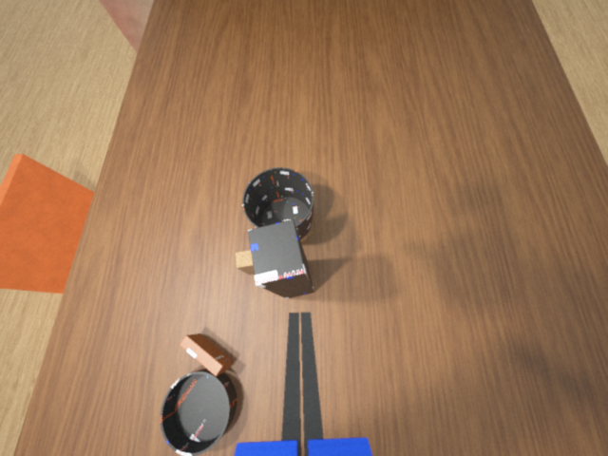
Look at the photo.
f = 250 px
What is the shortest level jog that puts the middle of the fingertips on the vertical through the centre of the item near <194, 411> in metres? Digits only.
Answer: 0.233
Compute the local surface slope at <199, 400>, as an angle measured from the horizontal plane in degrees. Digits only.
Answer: 0
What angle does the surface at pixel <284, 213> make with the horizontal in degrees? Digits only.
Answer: 0
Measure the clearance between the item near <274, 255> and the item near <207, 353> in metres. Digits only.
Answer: 0.138
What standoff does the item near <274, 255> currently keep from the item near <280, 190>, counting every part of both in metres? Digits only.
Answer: 0.032
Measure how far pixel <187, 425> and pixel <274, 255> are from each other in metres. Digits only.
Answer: 0.360
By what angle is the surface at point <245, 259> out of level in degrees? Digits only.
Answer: 0
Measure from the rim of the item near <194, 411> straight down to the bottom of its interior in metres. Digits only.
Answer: 0.035
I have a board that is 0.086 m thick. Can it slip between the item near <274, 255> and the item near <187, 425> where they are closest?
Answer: yes
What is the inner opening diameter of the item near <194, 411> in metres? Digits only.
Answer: 0.102
